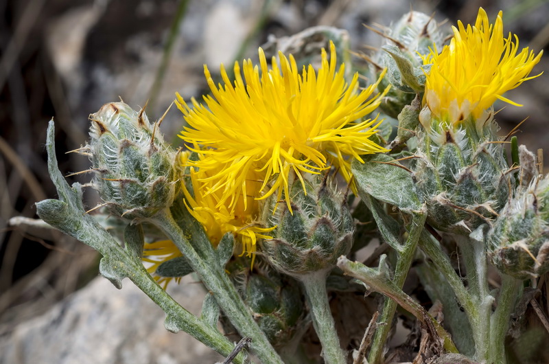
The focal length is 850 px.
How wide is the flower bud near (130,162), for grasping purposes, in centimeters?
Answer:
1.4 centimeters
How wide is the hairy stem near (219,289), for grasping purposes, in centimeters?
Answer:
0.4 centimeters
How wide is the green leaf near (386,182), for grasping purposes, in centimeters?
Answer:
0.7 centimeters
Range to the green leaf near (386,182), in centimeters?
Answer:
14.0 centimeters
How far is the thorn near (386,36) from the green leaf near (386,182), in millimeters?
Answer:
31 millimeters
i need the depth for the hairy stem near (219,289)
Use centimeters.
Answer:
14.5 centimeters
